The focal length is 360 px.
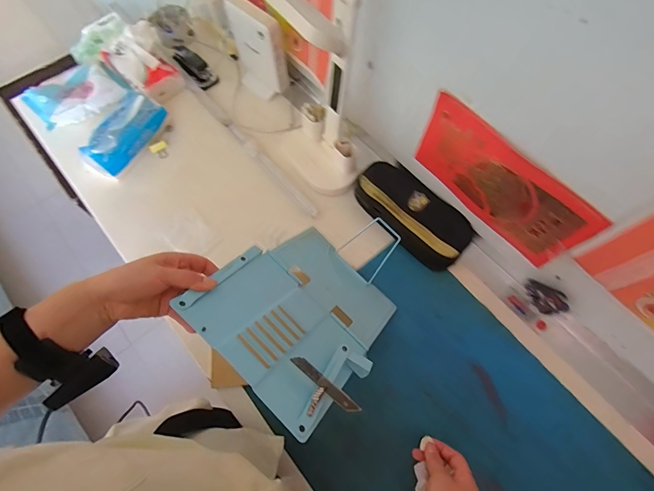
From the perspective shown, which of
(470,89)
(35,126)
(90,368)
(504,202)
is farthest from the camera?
(35,126)

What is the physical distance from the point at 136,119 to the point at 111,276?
41.4cm

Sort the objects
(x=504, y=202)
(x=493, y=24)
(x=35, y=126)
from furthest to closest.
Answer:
(x=35, y=126), (x=493, y=24), (x=504, y=202)

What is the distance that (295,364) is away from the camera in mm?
407

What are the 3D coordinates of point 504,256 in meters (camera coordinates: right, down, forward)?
(0.314, 0.019, 0.625)

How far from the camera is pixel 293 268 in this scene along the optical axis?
0.54 m

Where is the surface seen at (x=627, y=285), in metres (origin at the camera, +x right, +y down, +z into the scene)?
(0.374, 0.050, 0.439)

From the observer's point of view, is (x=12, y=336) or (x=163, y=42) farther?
(x=163, y=42)

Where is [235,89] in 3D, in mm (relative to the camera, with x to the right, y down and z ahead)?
(-200, -339, 781)

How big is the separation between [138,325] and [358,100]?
1.09 meters

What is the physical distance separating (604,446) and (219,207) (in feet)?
2.33

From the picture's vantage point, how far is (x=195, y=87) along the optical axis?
29.60 inches

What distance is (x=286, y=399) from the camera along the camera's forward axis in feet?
1.23

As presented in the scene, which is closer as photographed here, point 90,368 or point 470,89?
point 90,368

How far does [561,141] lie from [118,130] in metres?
0.80

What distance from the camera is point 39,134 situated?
2.271ft

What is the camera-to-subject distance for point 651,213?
0.38 meters

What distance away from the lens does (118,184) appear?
2.242 ft

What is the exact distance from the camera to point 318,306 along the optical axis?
51.1 cm

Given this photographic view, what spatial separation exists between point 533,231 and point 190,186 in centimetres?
58.8

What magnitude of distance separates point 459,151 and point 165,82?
594 mm

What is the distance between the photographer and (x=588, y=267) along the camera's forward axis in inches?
18.72

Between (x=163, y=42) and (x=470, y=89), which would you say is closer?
(x=470, y=89)
